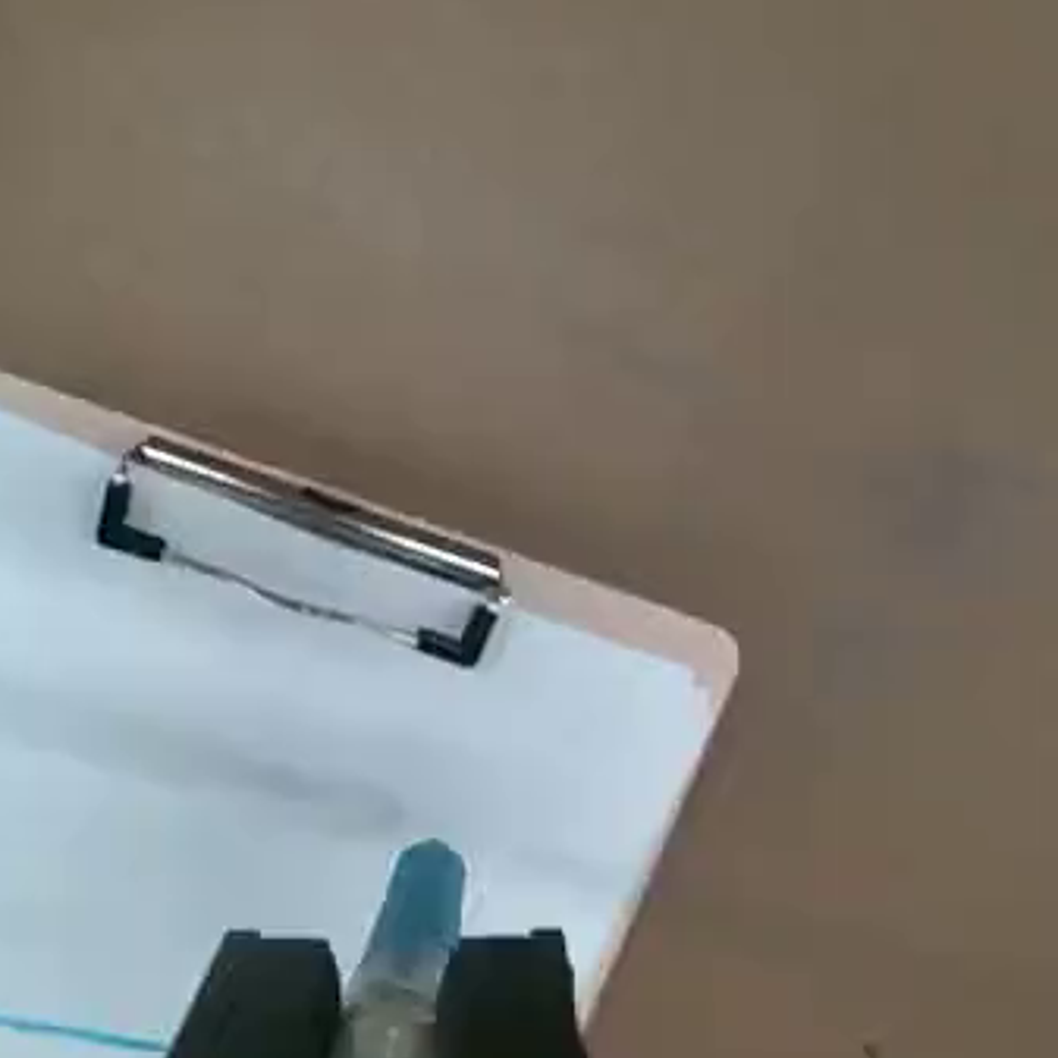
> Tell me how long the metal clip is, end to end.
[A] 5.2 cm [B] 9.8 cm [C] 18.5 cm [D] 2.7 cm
[B]
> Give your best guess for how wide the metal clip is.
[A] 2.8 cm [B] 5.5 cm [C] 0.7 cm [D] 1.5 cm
[A]
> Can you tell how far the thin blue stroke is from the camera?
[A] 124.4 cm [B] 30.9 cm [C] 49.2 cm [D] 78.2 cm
[B]
